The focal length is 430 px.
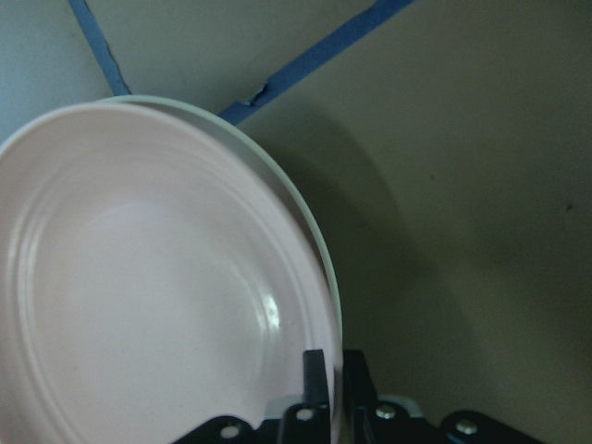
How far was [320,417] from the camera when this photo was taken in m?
0.11

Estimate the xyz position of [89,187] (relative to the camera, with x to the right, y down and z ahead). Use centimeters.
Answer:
(-10.5, -1.8, 21.5)

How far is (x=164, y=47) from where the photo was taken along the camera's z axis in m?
0.22

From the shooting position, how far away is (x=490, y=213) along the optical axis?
0.575ft

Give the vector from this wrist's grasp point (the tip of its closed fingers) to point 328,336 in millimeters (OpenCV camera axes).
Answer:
(0, -13, 9)

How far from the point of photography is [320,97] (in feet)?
0.64

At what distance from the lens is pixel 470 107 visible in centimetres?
17.5

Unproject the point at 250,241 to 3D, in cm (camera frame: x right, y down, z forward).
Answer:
(-2.2, 0.8, 19.5)

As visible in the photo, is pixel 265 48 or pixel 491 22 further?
pixel 265 48

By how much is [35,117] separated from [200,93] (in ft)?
0.35

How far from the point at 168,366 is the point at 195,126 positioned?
119 mm

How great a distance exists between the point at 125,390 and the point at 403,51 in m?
0.21

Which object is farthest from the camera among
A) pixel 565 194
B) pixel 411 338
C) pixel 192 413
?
pixel 192 413

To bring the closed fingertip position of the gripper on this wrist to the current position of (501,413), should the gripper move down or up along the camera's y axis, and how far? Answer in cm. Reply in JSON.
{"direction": "down", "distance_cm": 2.2}

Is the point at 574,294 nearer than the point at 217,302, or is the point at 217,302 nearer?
the point at 574,294

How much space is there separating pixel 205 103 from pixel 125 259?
0.09 m

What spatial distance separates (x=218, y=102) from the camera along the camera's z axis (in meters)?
0.21

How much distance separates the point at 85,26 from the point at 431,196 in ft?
0.67

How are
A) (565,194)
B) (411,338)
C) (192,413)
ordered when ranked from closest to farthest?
(565,194) < (411,338) < (192,413)

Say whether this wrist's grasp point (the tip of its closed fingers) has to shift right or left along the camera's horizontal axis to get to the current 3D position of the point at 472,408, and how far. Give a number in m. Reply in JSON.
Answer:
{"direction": "right", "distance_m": 0.061}

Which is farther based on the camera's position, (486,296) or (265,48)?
(265,48)

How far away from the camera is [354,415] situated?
12.4cm

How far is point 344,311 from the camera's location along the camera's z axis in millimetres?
196

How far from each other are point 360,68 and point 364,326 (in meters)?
0.12

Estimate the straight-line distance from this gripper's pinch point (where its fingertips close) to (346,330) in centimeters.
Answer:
3.9

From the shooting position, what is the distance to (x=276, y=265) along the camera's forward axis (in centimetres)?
19.1

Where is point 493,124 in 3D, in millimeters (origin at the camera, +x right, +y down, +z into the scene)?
(79, -40, 173)
